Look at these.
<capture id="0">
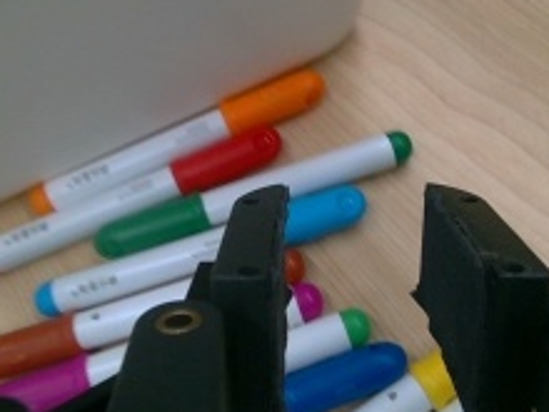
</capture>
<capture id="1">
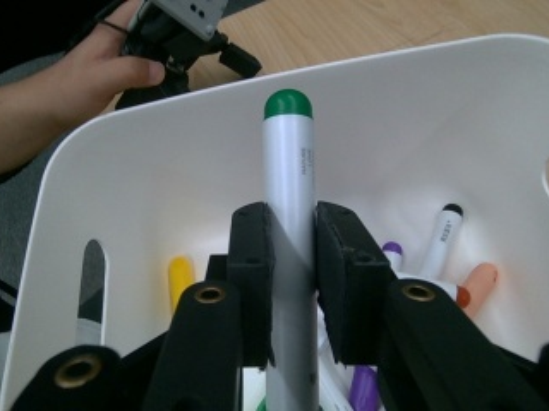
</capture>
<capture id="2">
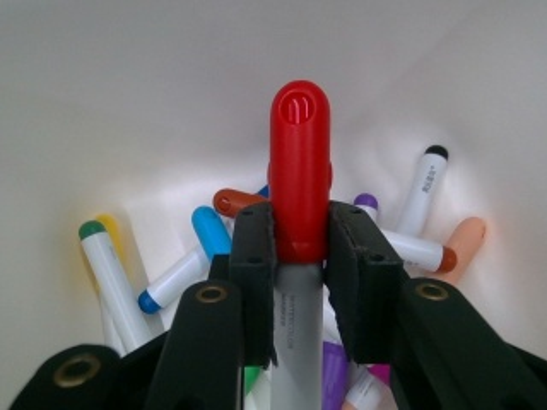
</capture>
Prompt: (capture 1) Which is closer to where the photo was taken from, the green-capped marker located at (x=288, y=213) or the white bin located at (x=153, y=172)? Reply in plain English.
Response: The green-capped marker is closer.

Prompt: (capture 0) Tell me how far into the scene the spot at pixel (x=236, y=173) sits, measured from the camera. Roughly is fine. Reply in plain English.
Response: About 227 millimetres from the camera.

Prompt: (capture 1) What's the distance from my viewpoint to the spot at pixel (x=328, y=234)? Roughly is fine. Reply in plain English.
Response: 88 millimetres or so.

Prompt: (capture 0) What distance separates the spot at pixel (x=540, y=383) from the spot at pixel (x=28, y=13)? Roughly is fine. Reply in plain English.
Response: Approximately 154 millimetres.

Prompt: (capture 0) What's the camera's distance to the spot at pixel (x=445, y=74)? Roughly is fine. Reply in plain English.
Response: 244 millimetres from the camera.

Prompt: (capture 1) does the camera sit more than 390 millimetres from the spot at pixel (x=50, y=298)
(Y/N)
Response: N

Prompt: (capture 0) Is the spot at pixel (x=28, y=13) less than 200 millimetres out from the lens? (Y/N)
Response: Y

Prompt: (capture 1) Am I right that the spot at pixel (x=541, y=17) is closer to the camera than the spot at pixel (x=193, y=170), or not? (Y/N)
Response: N

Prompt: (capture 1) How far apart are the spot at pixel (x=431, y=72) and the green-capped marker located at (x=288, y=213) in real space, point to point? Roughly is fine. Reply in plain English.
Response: roughly 146 millimetres

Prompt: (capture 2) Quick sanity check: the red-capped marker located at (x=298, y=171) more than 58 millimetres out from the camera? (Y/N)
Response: Y

